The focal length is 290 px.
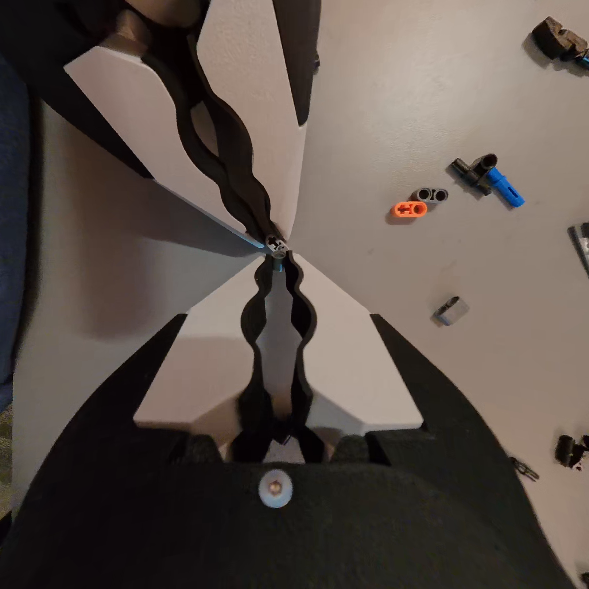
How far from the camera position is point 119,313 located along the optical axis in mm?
174

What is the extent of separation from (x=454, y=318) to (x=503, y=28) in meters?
0.14

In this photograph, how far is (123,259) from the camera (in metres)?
0.17

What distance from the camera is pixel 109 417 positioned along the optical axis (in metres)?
0.06

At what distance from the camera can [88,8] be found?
0.07 m

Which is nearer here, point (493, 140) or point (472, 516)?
point (472, 516)

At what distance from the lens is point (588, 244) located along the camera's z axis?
154 mm

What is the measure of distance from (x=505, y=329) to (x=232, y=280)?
150 millimetres

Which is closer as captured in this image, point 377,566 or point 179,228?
point 377,566

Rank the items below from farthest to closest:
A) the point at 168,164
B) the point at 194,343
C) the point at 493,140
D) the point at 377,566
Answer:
the point at 493,140
the point at 168,164
the point at 194,343
the point at 377,566

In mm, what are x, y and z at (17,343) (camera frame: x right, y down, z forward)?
(-179, 31, 180)

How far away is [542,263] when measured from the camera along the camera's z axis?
0.522 feet

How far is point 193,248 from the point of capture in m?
0.17

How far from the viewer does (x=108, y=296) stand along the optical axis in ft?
0.57

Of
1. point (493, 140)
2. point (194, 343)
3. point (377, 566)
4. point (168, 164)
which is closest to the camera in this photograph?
point (377, 566)

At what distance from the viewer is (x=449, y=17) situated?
140 millimetres

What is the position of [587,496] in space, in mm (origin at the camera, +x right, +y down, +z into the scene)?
(165, 114, 180)

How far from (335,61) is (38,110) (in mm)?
166

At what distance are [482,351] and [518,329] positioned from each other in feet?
0.07

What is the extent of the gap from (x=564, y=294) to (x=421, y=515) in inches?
6.62

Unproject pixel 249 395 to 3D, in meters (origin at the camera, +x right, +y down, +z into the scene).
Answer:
(-0.011, 0.024, 0.070)

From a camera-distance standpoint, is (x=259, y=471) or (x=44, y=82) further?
(x=44, y=82)

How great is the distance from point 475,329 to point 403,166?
0.10m
